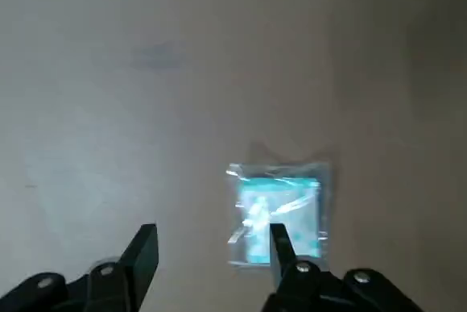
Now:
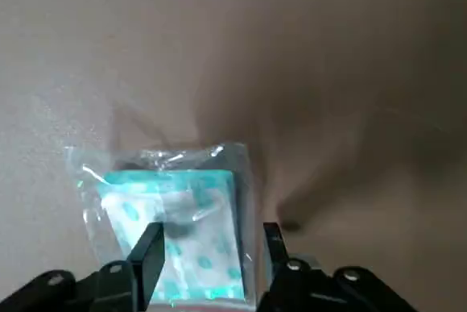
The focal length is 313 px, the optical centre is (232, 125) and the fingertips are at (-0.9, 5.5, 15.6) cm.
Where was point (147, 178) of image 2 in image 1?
[268, 182]
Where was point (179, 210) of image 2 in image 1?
[285, 201]
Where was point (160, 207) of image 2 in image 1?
[273, 199]
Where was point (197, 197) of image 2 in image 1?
[296, 194]
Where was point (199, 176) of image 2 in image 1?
[297, 182]
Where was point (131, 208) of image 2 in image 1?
[257, 199]
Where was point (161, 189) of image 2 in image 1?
[275, 189]
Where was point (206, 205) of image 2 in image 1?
[301, 199]
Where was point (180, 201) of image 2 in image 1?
[285, 196]
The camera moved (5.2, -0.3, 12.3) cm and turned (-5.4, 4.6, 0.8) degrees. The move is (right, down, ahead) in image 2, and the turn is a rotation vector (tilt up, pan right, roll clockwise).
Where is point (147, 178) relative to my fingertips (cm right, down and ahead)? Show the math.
Same point in image 1: (268, 182)
Lens distortion: small
Without the rotation = (268, 182) rotated by (5.4, -4.6, -0.8) degrees = (243, 151)
Shift in x = 243 - 147 = 96 px
Pixels from centre = 243 - 232 = 11 px
Depth = (focal length × move right - pixels from centre × move ahead) / shift = (313 × 5.2 - 11 × 12.3) / 96 = (1627.6 - 135.3) / 96 = 1492.3 / 96 = 15.5 cm
Right of the camera = (x - centre x) × depth / focal length = (147 - 232) × 15.5 / 313 = -4.2 cm
Down from the camera = (y - centre y) × depth / focal length = (178 - 125) × 15.5 / 313 = 2.6 cm
Offset = (right, down, depth) - fingertips = (-4.2, 2.6, 15.5) - (-0.9, 5.5, 15.6) = (-3.3, -2.9, -0.1) cm
Would the fingertips close on that exact spot? no
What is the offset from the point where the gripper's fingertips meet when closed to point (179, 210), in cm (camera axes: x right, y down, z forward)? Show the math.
Same point in image 1: (285, 201)
Lens distortion: small
Without the rotation = (285, 201) rotated by (5.4, -4.6, -0.8) degrees = (260, 169)
Shift in x = 260 - 179 = 81 px
Pixels from centre = 260 - 232 = 28 px
Depth = (focal length × move right - pixels from centre × move ahead) / shift = (313 × 5.2 - 28 × 12.3) / 81 = (1627.6 - 344.4) / 81 = 1283.2 / 81 = 15.8 cm
Right of the camera = (x - centre x) × depth / focal length = (179 - 232) × 15.8 / 313 = -2.7 cm
Down from the camera = (y - centre y) × depth / focal length = (210 - 125) × 15.8 / 313 = 4.3 cm
Offset = (right, down, depth) - fingertips = (-2.7, 4.3, 15.8) - (-0.9, 5.5, 15.6) = (-1.8, -1.2, 0.2) cm
Would the fingertips close on that exact spot? maybe
